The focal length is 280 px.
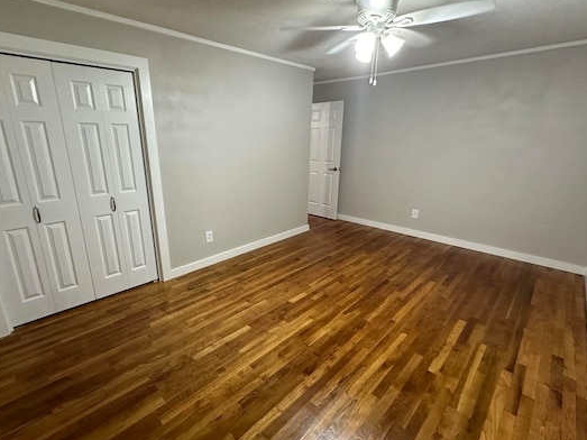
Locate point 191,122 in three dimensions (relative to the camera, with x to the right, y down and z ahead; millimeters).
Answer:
(-1029, -962, 2744)

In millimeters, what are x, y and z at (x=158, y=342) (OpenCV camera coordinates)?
(-983, 891, 1976)

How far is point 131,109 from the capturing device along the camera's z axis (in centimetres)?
234

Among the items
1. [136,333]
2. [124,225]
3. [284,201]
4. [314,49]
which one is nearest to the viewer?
[136,333]

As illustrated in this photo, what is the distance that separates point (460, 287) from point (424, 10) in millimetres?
2425

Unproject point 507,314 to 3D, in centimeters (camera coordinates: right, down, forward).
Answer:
(178, 80, 255)

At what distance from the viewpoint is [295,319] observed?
2335 millimetres

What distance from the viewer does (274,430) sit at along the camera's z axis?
1434mm

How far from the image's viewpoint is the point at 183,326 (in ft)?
7.12

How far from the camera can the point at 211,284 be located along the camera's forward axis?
281 cm

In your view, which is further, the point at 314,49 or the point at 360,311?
the point at 314,49

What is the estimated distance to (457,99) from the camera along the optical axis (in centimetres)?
375

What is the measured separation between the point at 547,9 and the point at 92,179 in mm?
3666

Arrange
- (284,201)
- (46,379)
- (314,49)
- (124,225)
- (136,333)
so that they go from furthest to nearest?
(284,201)
(314,49)
(124,225)
(136,333)
(46,379)

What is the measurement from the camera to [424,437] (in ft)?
4.82

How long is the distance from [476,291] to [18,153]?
13.2 ft

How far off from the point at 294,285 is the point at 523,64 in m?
3.42

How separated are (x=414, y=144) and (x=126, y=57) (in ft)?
12.0

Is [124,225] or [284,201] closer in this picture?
[124,225]

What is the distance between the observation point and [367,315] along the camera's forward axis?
7.98 feet

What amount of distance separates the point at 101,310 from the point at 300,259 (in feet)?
6.90

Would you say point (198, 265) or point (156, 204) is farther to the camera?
point (198, 265)

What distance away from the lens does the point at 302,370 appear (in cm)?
182
